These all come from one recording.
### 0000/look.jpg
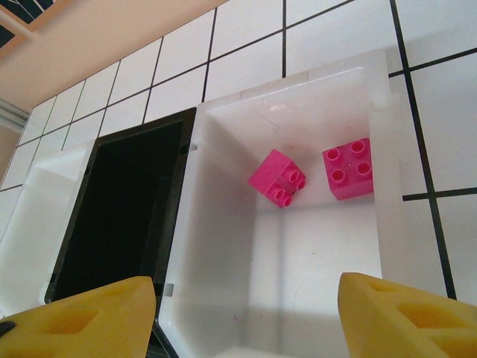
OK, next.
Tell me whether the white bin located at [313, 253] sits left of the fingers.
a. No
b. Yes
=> a. No
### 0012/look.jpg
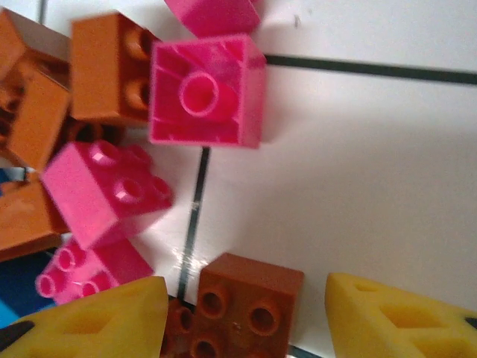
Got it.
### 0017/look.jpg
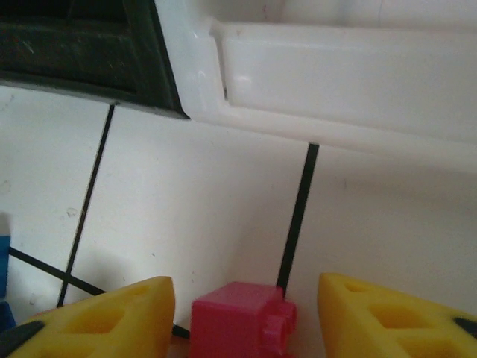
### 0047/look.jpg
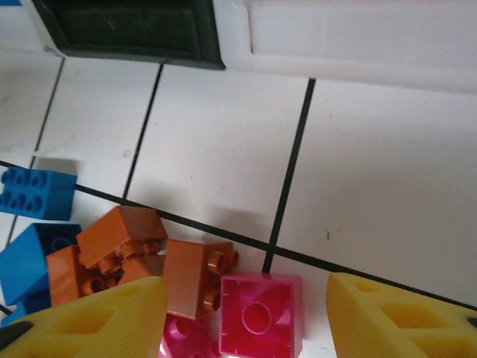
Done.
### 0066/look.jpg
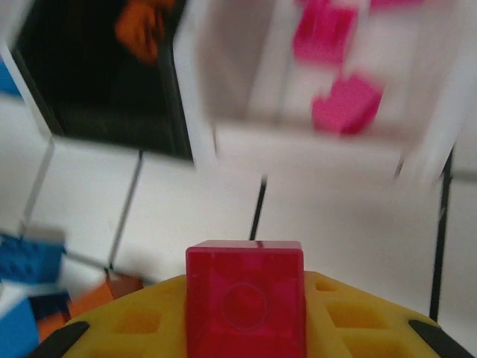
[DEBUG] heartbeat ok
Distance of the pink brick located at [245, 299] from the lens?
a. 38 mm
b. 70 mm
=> b. 70 mm
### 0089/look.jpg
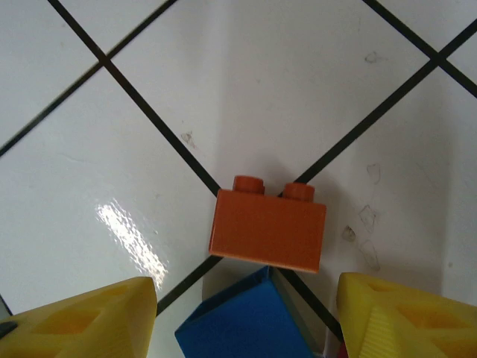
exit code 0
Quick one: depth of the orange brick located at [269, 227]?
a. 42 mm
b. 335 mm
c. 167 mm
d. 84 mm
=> d. 84 mm
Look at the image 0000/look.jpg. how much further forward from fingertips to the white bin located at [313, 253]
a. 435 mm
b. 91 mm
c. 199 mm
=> b. 91 mm
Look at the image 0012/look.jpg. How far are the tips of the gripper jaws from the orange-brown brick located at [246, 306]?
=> 6 mm.
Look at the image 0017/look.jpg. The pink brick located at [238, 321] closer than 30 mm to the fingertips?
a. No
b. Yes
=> b. Yes
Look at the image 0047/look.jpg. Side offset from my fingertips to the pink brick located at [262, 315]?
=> Right by 8 mm.
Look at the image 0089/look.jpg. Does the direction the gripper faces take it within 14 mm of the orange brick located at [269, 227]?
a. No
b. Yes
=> a. No
